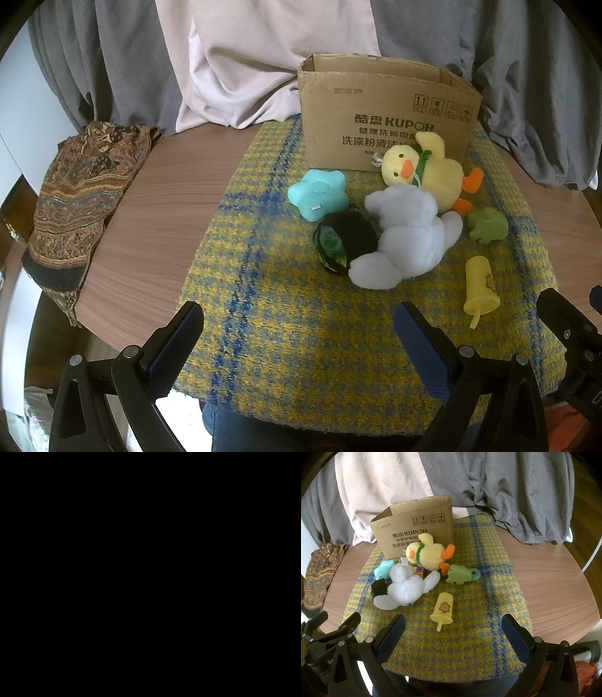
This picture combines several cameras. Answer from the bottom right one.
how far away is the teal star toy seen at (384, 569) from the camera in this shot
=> The camera is 296 mm from the teal star toy seen at (384, 569).
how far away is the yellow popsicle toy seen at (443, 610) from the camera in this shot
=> The camera is 207 mm from the yellow popsicle toy seen at (443, 610).
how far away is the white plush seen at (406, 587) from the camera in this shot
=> The camera is 219 mm from the white plush seen at (406, 587).
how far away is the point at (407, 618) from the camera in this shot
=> The camera is 233 mm from the point at (407, 618).
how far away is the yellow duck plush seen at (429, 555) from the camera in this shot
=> The camera is 268 mm from the yellow duck plush seen at (429, 555).
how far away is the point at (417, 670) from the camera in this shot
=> The camera is 167 mm from the point at (417, 670).
